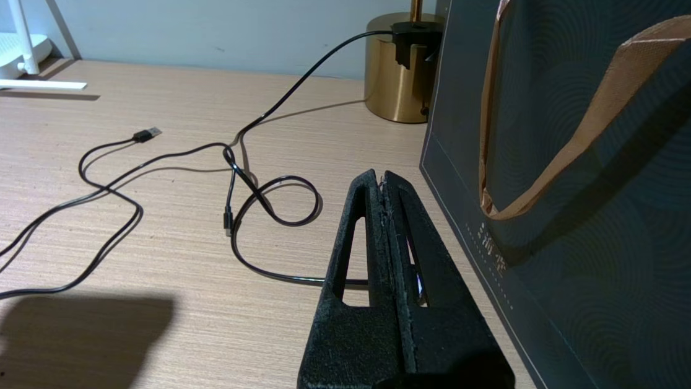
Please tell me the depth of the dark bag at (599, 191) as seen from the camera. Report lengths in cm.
The dark bag at (599, 191) sits 21.1 centimetres from the camera.
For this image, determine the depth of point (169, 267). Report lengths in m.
From where the picture was taken, point (169, 267) is about 0.367 metres away.
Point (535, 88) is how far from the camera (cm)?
Point (535, 88) is at a depth of 24.8 centimetres.
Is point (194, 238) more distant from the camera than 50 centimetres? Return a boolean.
False
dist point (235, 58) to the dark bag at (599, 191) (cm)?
distance from point (235, 58) to the dark bag at (599, 191) is roughly 57.5 centimetres
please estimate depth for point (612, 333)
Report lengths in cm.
Looking through the camera, point (612, 333) is about 21.6 centimetres away.
